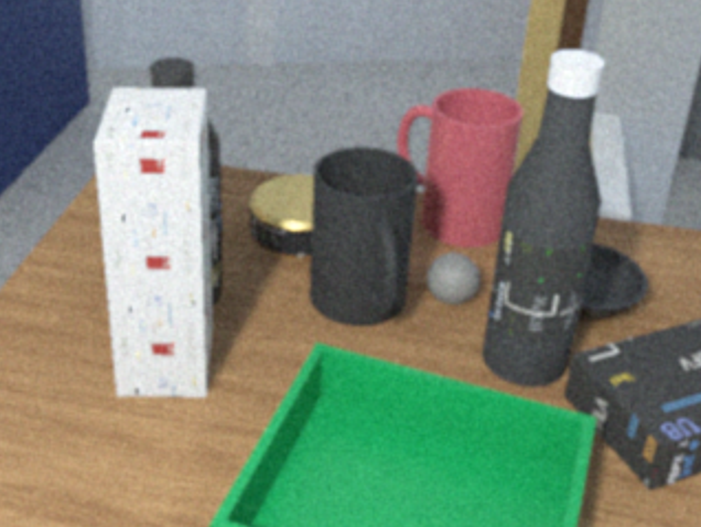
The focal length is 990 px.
Along the camera's viewing axis, the bottle at pixel x=547, y=234 is 24.8 inches out.
Comparing the tray at pixel x=411, y=512 with the ball at pixel x=453, y=278, the object at greater depth is the ball.
Of the spot at x=419, y=148 and the box at pixel x=157, y=239, the more remote from the camera is the spot at x=419, y=148.
